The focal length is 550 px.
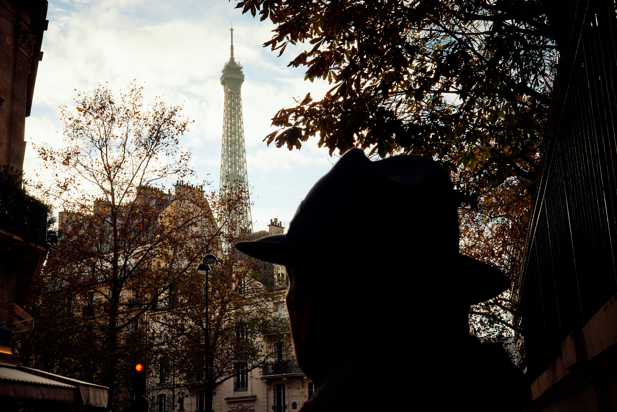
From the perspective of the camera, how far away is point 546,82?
26.6 feet

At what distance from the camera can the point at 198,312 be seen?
27.1m

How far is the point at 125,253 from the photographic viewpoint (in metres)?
23.7

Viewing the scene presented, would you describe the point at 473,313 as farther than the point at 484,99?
Yes

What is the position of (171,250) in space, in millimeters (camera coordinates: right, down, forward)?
(-6688, 2155, 26594)

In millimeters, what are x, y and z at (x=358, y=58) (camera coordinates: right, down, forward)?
(682, -2014, 7477)

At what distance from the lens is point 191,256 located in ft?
87.8

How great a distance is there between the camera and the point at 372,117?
7.39 meters

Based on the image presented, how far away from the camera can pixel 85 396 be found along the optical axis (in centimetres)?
1487

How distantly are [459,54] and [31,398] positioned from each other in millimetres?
12039

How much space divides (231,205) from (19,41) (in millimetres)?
13811

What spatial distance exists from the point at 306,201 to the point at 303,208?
0.02m

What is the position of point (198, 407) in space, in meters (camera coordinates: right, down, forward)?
(-9.62, 17.68, 47.81)

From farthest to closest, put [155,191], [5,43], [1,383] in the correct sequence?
[155,191] > [5,43] > [1,383]

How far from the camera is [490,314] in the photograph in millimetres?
23031

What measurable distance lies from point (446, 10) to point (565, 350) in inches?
214

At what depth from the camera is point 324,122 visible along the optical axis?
7.24m

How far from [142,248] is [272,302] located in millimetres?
10004

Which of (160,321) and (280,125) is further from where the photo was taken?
(160,321)

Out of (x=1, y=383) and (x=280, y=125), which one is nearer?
(x=280, y=125)

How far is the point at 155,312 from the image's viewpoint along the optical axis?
26.6m

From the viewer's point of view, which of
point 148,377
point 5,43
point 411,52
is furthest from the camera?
point 148,377

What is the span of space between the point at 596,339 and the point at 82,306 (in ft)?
83.1
